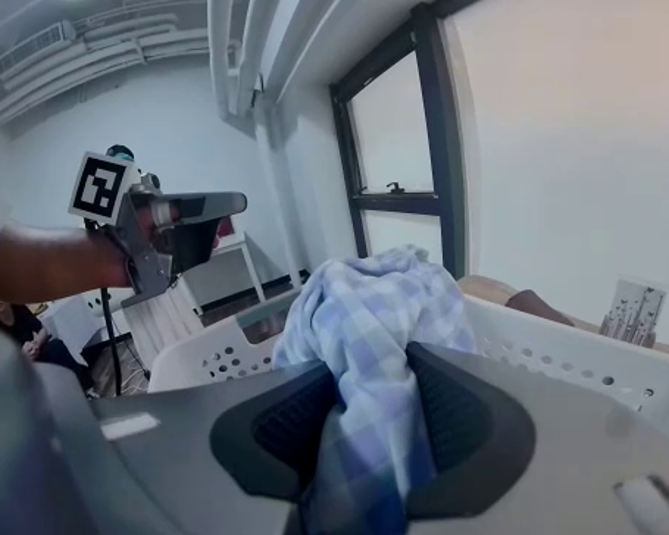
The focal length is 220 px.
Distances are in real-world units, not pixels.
Going straight from point x=208, y=137 to point x=296, y=187 covers 1129 millimetres.
Measured from the camera, the closer of point x=518, y=163 and point x=400, y=105 is point x=518, y=163.
The depth at point x=296, y=187 is 2016 millimetres.
Point x=213, y=122 lies at roughly 1968 millimetres from the camera.
